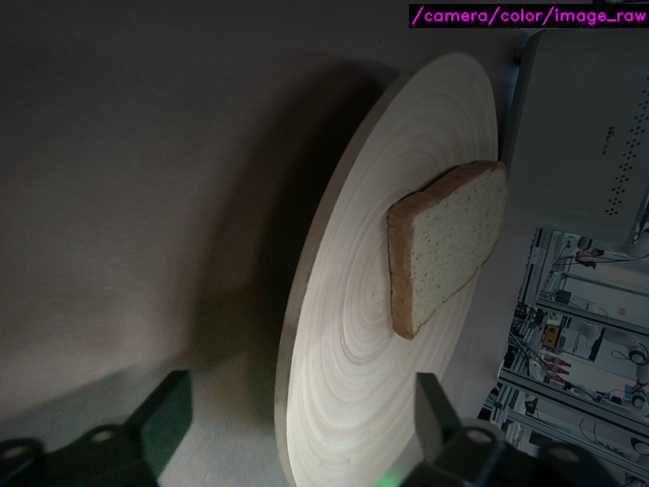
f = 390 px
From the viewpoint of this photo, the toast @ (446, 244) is 11.1in away.
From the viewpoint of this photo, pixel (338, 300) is 8.5in away.
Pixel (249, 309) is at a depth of 7.5in.
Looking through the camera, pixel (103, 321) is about 5.1in away.
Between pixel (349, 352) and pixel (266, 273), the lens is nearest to pixel (266, 273).
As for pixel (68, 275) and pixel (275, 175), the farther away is pixel (275, 175).
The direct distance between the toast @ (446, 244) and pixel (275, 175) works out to 6.0in.
